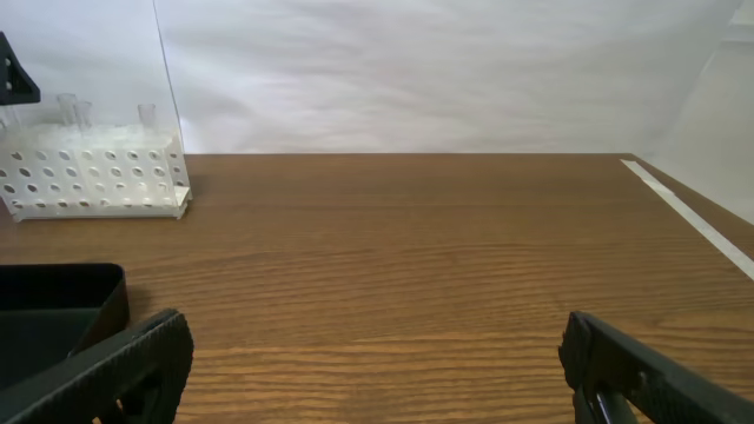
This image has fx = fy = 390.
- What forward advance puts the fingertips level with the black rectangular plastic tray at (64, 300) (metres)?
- around 0.169 metres
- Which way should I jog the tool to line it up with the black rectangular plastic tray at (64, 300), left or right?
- left
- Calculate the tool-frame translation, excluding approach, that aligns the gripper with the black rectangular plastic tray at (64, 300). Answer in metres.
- left: 0.262 metres, down: 0.140 metres
